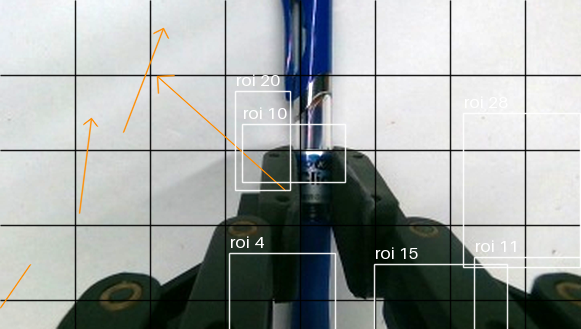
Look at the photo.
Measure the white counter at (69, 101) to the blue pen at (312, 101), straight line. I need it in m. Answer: about 0.074m
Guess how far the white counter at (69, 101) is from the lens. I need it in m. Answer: about 0.105m
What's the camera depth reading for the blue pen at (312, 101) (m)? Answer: about 0.093m
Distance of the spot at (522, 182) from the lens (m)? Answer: about 0.117m
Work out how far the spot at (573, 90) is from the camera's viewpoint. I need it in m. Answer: about 0.119m
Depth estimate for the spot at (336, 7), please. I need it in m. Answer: about 0.113m
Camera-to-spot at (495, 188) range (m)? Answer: about 0.116m
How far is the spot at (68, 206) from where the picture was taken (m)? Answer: about 0.103m
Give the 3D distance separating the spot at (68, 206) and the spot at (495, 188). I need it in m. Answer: about 0.136m
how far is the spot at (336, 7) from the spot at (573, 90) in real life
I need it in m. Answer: about 0.086m
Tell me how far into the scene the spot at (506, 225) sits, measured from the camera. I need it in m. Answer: about 0.116m
